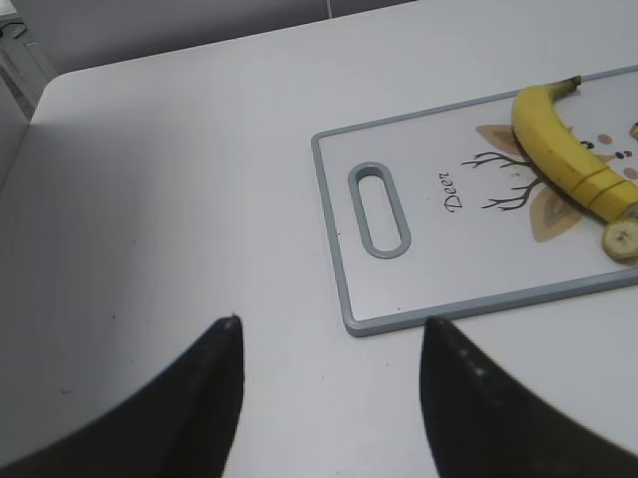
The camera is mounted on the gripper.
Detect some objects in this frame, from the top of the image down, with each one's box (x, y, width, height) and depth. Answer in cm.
- white cutting board: [313, 67, 325, 269], 37.9 cm
- yellow banana: [512, 77, 126, 182], 38.8 cm

